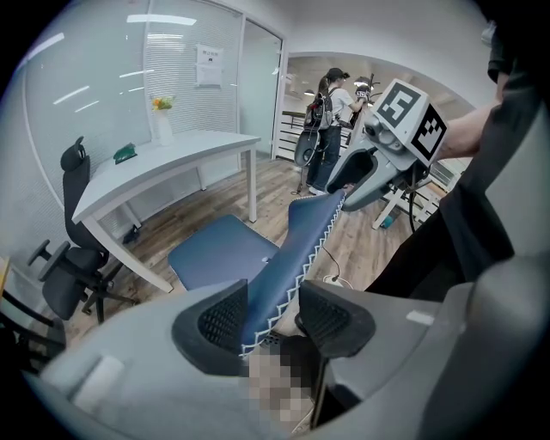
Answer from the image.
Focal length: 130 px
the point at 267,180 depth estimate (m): 1.90
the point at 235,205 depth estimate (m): 1.41
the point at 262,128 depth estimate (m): 2.04
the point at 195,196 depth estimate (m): 1.48
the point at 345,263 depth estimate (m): 0.97
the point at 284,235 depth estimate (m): 1.16
